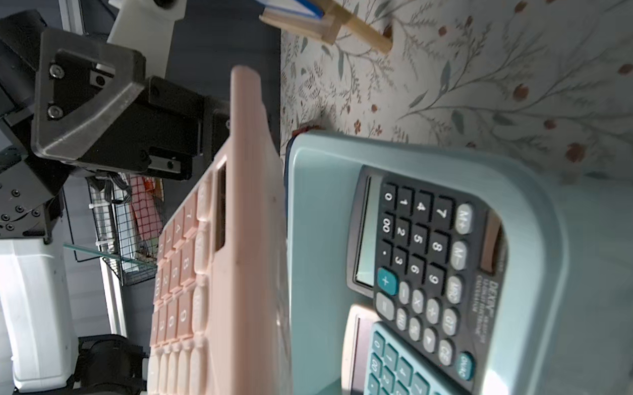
Question: Estimate depth: the spot at (442, 359). (in centimeters)
Answer: 24.1 cm

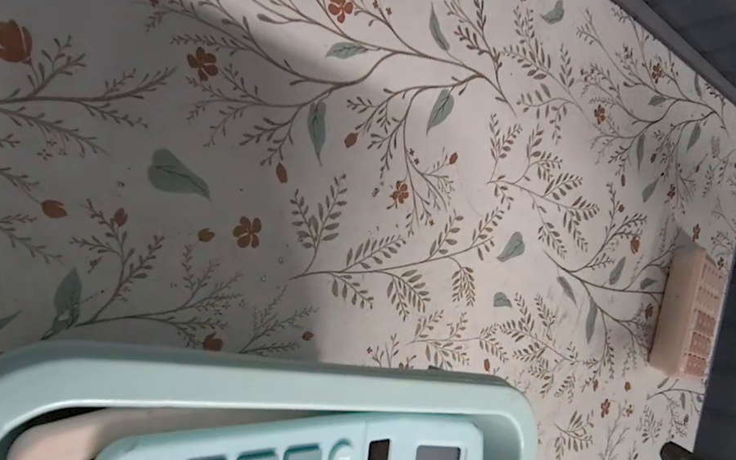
Question: Estimate depth: the spot at (503, 137). (in centimeters)
Answer: 41.1 cm

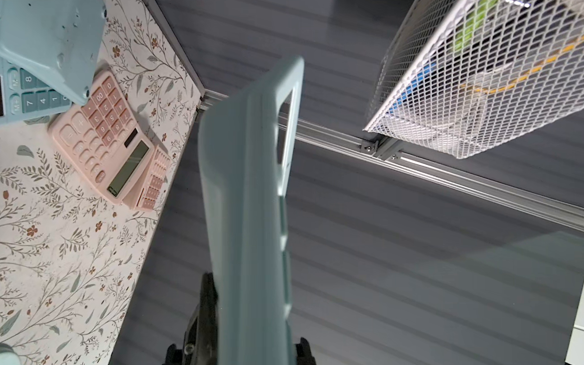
Question: Estimate depth: the spot at (577, 276). (in centimeters)
Answer: 73.5 cm

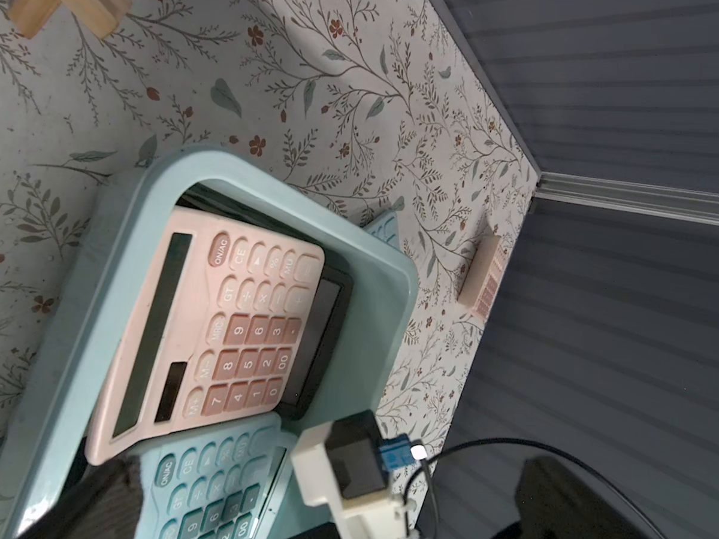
Question: Estimate depth: the spot at (700, 171). (in centimeters)
Answer: 64.8 cm

